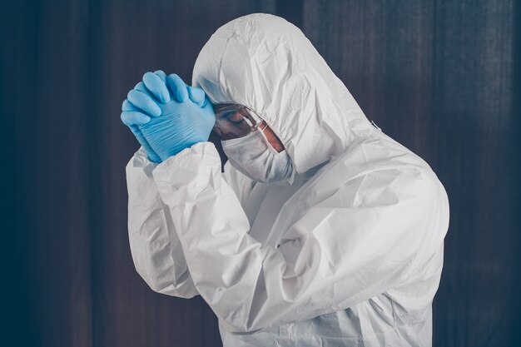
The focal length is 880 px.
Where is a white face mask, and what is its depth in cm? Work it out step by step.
Position in the image: (258, 158)
Opposite edges: (221, 141), (290, 174)
Size in pixels = sqrt((290 - 221)**2 + (174 - 141)**2) = 76 px
Real size ~ 12.8 cm
Depth = focal length * real size / size in pixels = 880 * 12.8 / 76 = 148.2 cm
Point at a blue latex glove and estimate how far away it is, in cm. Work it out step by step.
Position in the image: (171, 115)
Opposite edges: (130, 91), (208, 136)
Size in pixels = sqrt((208 - 130)**2 + (136 - 91)**2) = 90 px
Real size ~ 14.0 cm
Depth = focal length * real size / size in pixels = 880 * 14.0 / 90 = 136.9 cm
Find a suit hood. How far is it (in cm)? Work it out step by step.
Position in the image: (282, 86)
Opposite edges: (214, 33), (350, 143)
Size in pixels = sqrt((350 - 214)**2 + (143 - 33)**2) = 175 px
Real size ~ 28.4 cm
Depth = focal length * real size / size in pixels = 880 * 28.4 / 175 = 142.8 cm
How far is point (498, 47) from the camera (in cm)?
192.7
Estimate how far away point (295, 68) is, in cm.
142.1
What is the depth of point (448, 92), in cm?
195.0
